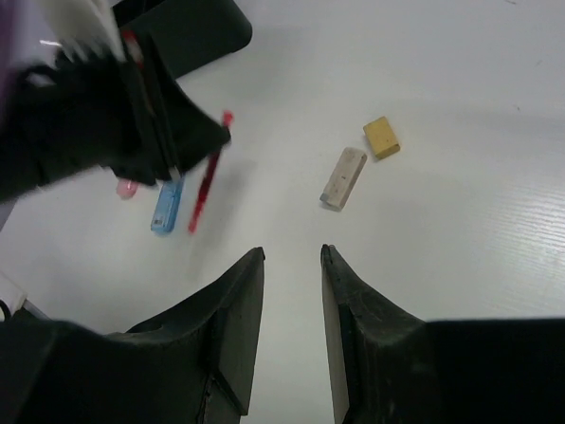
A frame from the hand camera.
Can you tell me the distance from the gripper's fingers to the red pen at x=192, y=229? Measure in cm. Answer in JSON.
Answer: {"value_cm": 27.5}
